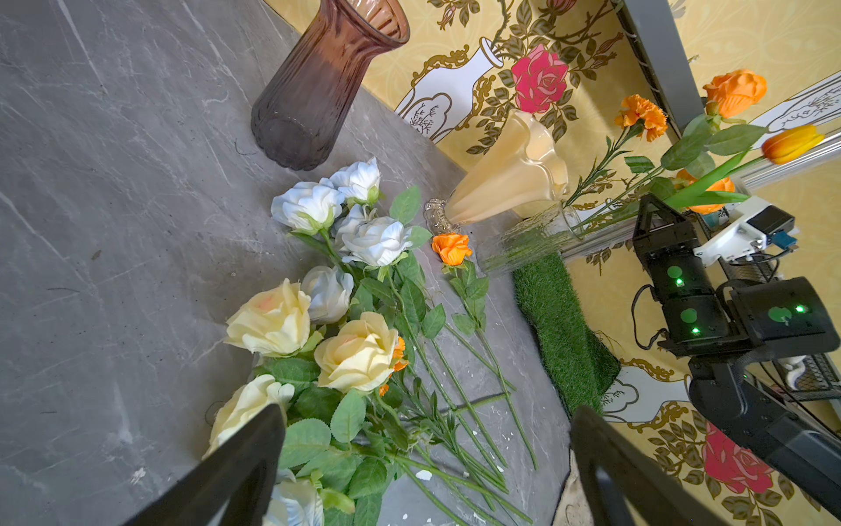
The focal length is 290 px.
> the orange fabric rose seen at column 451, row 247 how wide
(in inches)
2.3
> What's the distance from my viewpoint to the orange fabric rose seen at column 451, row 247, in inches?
20.9
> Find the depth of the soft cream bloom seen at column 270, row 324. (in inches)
9.4
